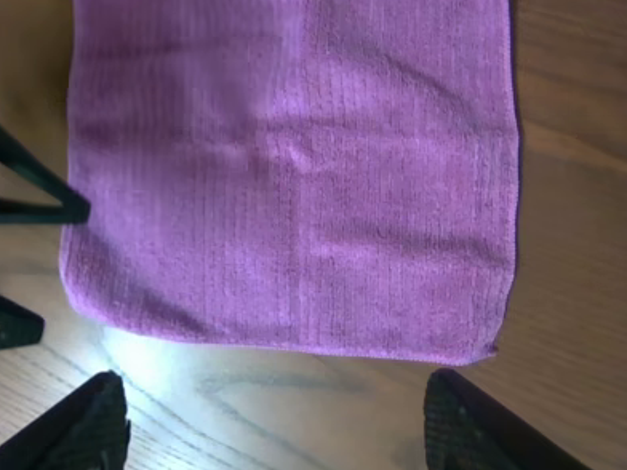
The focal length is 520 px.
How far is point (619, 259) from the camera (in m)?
0.316
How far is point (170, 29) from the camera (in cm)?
36.8
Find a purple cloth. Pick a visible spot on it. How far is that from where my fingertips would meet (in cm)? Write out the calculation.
Where the fingertips would meet: pixel (267, 410), depth ≈ 9.5 cm
Purple cloth: pixel (293, 104), depth ≈ 35.0 cm
Forward = object depth − fingertip depth = 35.0 − 9.5 = 25.5 cm
Right of the fingertips ≈ 1.7 cm
Down from the fingertips ≈ -11.2 cm
Straight-line distance = √(forward² + right² + down²) = √(25.5² + 1.7² + (-11.2)²) = 27.9 cm
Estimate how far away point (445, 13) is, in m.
0.333
